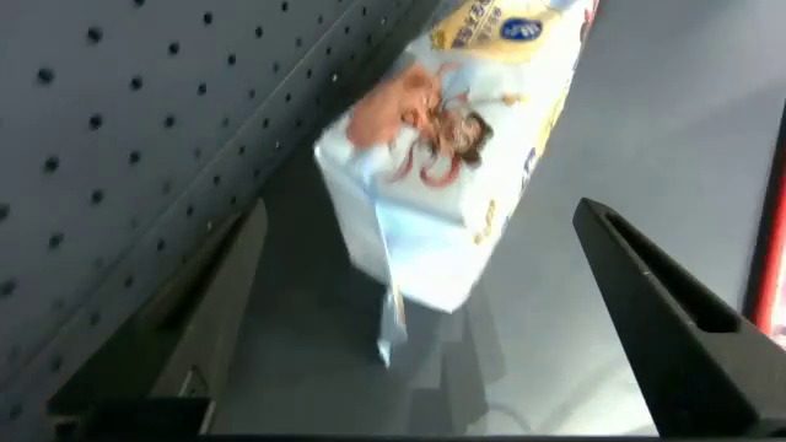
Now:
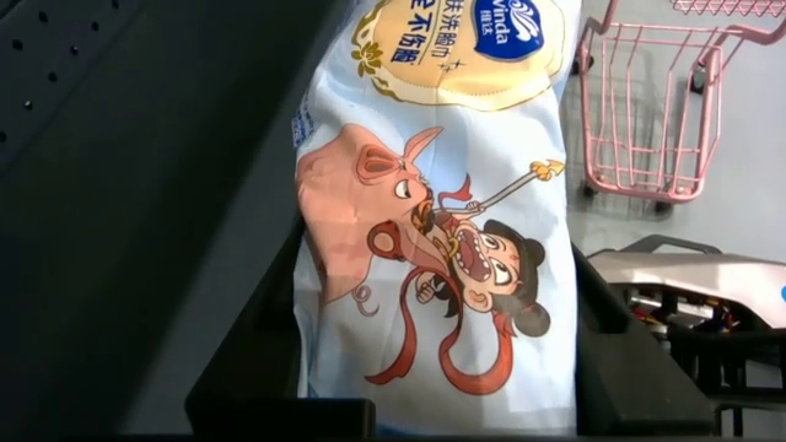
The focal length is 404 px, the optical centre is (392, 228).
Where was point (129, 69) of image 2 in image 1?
hidden
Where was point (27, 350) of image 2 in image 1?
[299, 343]
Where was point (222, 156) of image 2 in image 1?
hidden
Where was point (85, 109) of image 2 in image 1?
hidden
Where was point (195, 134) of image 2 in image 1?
hidden
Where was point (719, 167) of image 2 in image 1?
out of view
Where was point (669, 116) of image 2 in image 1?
out of view
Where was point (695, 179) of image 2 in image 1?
out of view
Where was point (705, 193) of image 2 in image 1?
out of view
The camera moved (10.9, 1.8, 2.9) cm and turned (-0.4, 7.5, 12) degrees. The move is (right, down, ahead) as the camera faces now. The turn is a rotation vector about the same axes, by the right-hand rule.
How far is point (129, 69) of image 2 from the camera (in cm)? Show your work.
Match in image 1: hidden, so can't triangulate
Depth ≈ 27.2 cm
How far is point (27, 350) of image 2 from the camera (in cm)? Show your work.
Match in image 1: (299, 343)
Lens distortion: small
Without the rotation = (299, 343) rotated by (0.4, -7.5, -12) degrees = (269, 367)
Disparity in x = 269 - 27 = 242 px
Pixels from centre = 269 - 392 = -123 px
Depth = (focal length × move right - pixels from centre × move ahead) / disparity = (404 × 10.9 - (-123) × 2.9) / 242 = (4403.6 - (-356.7)) / 242 = 4760.3 / 242 = 19.7 cm
